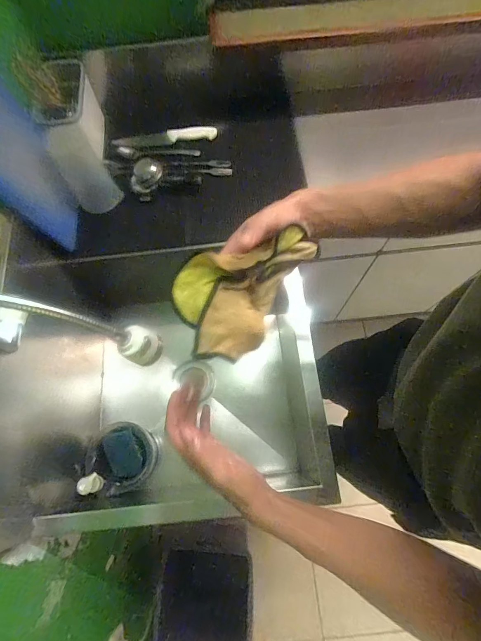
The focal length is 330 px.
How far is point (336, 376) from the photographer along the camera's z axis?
0.777 meters

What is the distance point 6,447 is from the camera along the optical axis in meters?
0.874

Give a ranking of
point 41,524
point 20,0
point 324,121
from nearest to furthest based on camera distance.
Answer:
1. point 41,524
2. point 20,0
3. point 324,121

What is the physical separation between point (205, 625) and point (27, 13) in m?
1.569

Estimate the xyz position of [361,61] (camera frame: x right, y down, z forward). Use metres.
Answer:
(0.283, -0.604, 0.767)

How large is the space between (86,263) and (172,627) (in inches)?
40.07

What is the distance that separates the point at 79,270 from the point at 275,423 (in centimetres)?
65.7

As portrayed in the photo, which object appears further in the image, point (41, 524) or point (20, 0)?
point (20, 0)

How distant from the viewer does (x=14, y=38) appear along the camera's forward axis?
0.663 meters

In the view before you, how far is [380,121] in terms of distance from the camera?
2.829 feet

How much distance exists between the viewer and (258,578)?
1271 millimetres

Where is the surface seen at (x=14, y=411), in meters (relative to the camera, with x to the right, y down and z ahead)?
(-0.629, 0.252, 0.917)

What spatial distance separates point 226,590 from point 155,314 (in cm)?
87.3

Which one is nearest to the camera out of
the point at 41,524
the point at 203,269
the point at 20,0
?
the point at 203,269

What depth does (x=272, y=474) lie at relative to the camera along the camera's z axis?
0.812m

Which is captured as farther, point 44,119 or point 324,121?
point 324,121

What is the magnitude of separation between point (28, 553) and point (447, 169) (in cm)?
88.8

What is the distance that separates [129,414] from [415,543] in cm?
71.7

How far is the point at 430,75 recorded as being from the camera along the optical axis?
836 mm

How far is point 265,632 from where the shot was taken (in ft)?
3.911

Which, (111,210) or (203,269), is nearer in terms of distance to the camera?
(203,269)

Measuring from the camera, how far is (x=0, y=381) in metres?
0.938

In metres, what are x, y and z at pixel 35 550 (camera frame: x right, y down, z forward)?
(-0.382, 0.428, 0.613)
